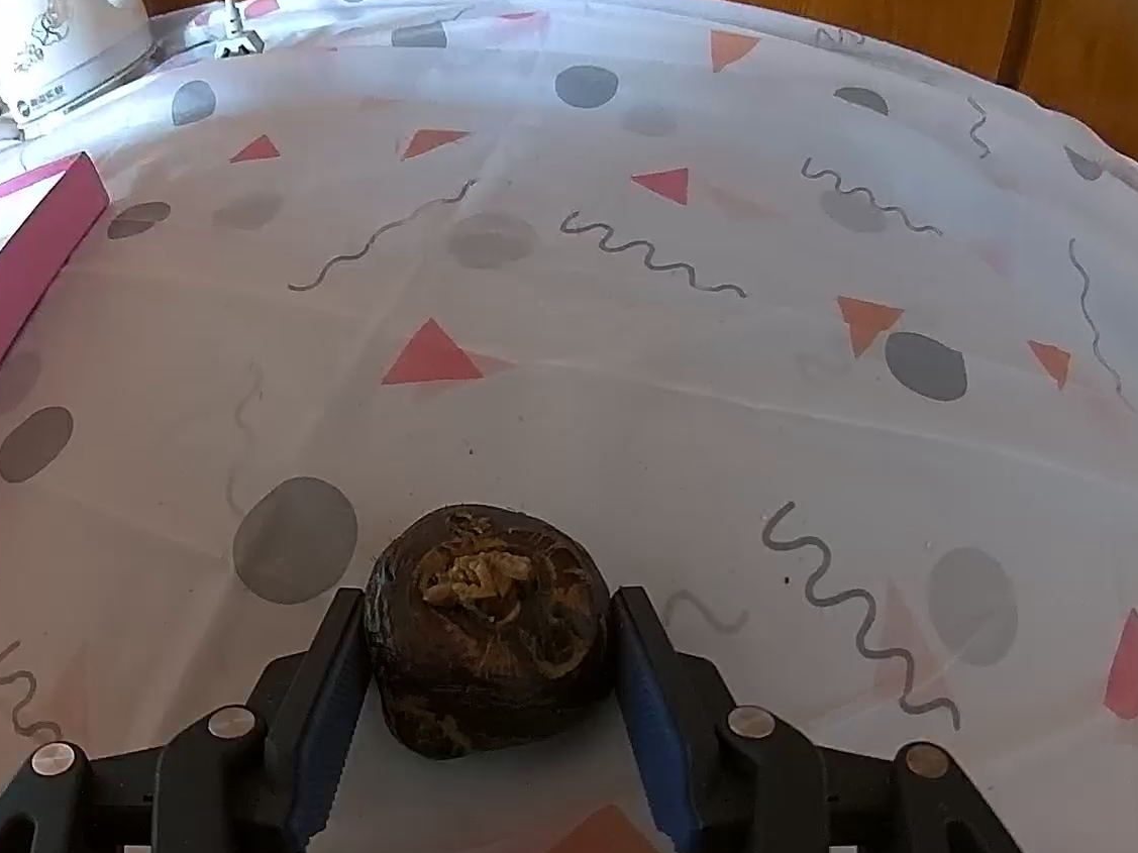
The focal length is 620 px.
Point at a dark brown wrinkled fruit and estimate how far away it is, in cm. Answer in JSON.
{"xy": [488, 610], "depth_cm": 10.1}
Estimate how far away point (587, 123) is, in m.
0.251
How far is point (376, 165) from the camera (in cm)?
24.0
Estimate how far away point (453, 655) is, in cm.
9.8
